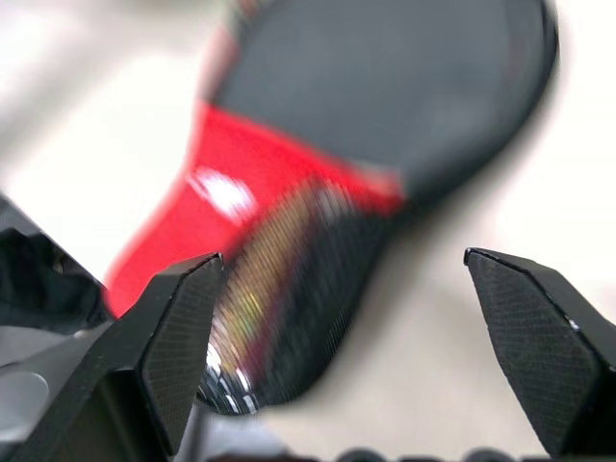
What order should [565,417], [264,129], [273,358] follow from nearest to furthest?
[565,417] < [273,358] < [264,129]

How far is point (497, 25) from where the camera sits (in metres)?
0.19

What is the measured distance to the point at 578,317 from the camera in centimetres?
6.7

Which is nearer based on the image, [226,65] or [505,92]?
[505,92]

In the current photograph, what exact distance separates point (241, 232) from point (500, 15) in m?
0.17

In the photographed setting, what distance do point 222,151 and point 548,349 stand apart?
16.6cm

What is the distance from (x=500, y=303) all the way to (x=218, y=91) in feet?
0.64

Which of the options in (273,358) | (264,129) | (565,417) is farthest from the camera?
(264,129)

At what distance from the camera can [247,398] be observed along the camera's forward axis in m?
0.15

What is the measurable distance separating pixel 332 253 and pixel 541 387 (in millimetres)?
97

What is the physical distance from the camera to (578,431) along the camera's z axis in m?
0.06

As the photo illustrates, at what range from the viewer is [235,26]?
238 mm

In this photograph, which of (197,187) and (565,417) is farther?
(197,187)

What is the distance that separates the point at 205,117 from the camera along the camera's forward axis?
20.8cm

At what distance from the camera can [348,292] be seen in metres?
0.16

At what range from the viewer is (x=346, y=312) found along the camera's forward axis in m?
0.16

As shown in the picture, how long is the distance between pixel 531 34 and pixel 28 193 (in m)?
0.32

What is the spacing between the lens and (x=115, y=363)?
5.9cm

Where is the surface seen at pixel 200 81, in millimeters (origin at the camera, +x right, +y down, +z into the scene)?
(-66, -96, 244)

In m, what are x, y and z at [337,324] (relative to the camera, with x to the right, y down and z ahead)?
(0.014, 0.040, 0.160)

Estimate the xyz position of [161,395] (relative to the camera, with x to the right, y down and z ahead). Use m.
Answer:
(-0.024, 0.028, 0.064)

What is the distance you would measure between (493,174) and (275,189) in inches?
3.96
